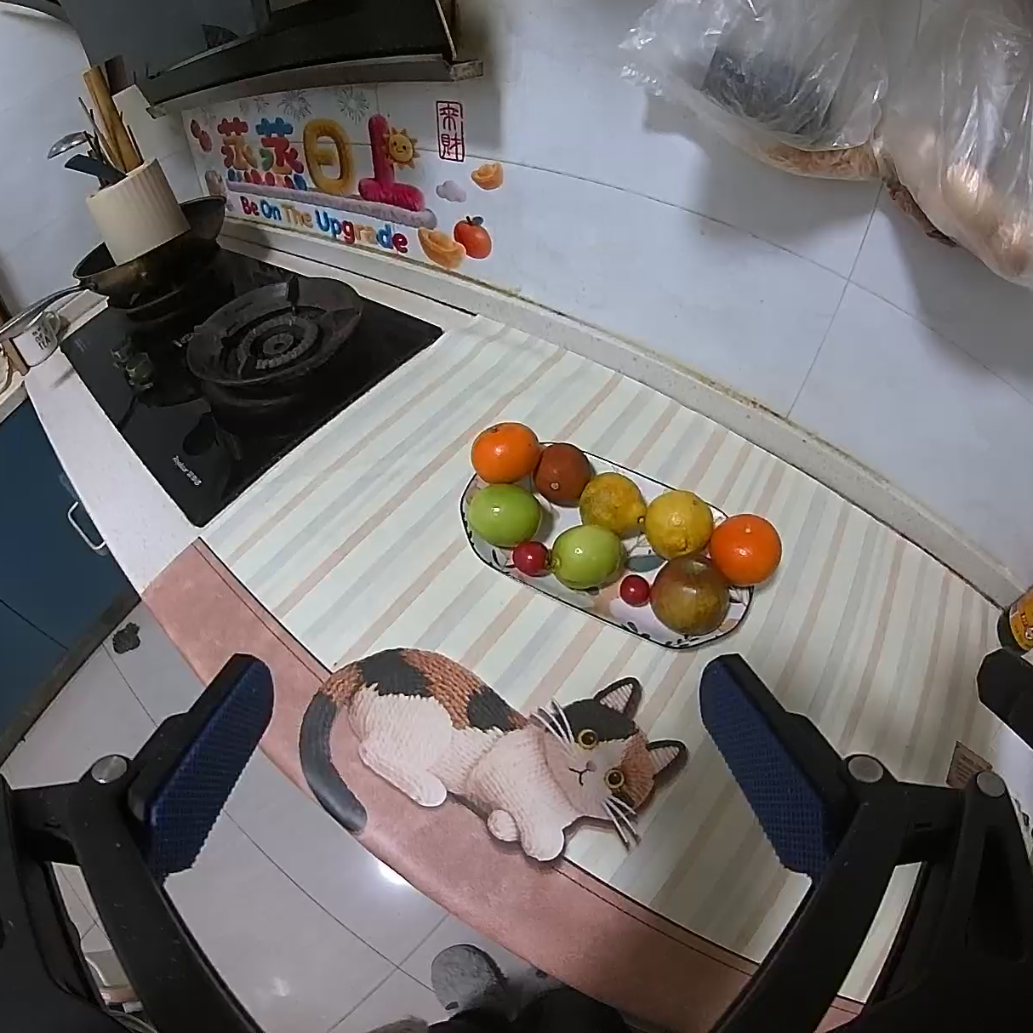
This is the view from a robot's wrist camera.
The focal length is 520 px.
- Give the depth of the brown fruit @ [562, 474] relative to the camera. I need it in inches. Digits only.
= 18.1
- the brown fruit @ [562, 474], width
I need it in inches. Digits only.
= 1.8
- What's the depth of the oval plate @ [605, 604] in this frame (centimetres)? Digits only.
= 42.9
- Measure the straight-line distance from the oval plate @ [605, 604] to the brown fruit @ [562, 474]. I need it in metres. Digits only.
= 0.120
